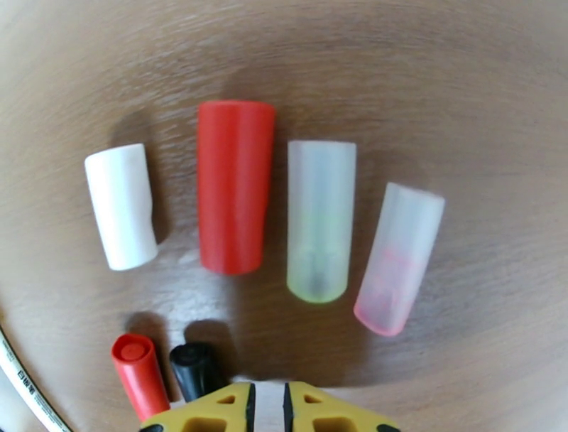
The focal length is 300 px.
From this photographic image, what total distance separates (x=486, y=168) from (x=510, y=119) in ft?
0.06

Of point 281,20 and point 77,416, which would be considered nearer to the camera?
point 281,20

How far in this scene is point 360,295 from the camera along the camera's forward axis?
77mm

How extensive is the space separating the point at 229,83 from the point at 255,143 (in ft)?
0.07

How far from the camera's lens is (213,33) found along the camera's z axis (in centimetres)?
6.5

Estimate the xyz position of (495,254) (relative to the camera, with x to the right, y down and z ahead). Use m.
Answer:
(0.070, 0.006, 0.076)

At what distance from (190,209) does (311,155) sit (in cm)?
3.8

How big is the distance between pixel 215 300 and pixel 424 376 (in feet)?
0.27

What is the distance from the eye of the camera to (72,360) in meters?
0.11

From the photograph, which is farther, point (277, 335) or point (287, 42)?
point (277, 335)

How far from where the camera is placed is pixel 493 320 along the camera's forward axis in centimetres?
8.4

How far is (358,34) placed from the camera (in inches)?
2.42

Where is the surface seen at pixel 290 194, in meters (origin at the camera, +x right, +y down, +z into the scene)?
(0.003, -0.010, 0.069)

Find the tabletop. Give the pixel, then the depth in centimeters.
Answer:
(461,85), 6.2 centimeters

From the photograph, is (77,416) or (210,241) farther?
(77,416)

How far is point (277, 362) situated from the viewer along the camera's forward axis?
0.10m

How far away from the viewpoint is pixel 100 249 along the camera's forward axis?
0.09 meters

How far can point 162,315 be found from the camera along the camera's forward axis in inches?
3.72
